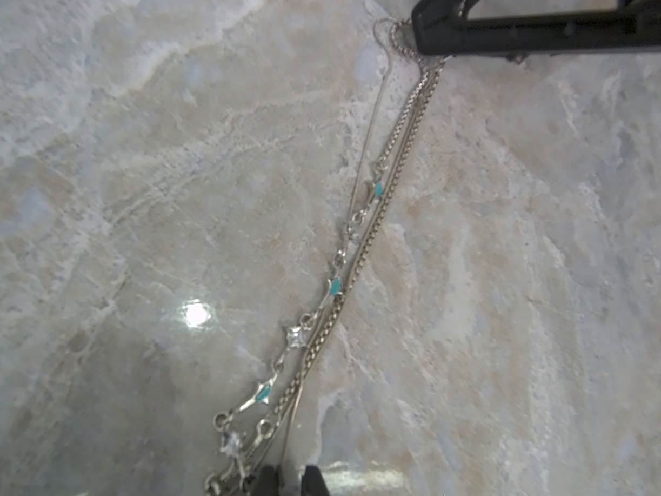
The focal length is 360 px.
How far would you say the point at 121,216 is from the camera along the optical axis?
0.093 metres

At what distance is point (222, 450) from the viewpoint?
90mm

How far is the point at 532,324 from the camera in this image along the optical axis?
15.1 centimetres

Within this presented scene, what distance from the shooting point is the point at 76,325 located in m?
0.082

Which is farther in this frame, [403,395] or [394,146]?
[394,146]

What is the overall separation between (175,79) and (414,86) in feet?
0.302

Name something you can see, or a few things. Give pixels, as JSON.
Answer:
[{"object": "silver necklace", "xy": [341, 280]}]

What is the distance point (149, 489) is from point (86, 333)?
3.9cm

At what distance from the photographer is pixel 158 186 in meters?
0.099

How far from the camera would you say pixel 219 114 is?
0.113 metres

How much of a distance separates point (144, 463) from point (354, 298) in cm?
7.3

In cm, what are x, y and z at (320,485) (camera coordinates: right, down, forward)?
(-0.3, 5.1, 8.0)

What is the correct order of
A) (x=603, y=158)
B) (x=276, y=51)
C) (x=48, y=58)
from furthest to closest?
(x=603, y=158)
(x=276, y=51)
(x=48, y=58)

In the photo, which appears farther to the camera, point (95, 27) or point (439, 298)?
point (439, 298)

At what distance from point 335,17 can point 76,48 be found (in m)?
0.090

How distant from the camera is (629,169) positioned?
20.8 cm

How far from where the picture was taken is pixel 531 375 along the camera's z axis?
5.69 inches

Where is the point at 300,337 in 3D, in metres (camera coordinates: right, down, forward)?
(-0.010, 0.025, 0.107)
